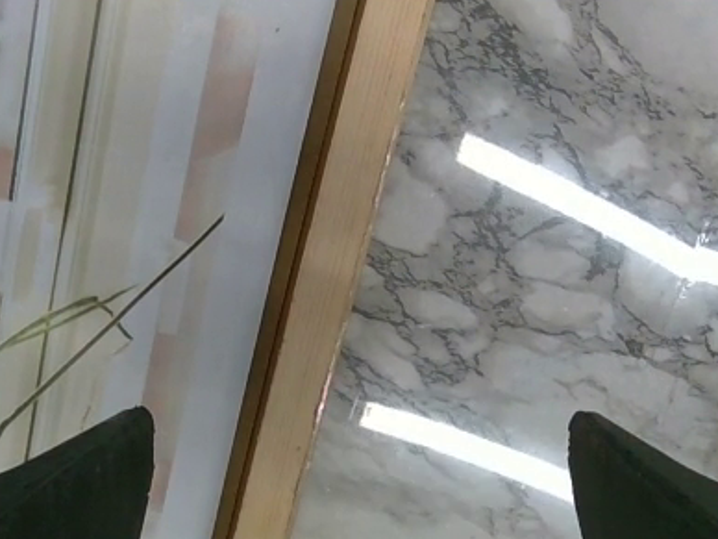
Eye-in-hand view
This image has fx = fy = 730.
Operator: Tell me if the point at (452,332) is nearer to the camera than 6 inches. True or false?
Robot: False.
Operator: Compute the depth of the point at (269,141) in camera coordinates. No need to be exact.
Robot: 8 inches.
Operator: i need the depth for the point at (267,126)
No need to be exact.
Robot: 8 inches.
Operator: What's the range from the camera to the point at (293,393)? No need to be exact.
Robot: 8 inches.
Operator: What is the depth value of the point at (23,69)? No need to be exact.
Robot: 7 inches.
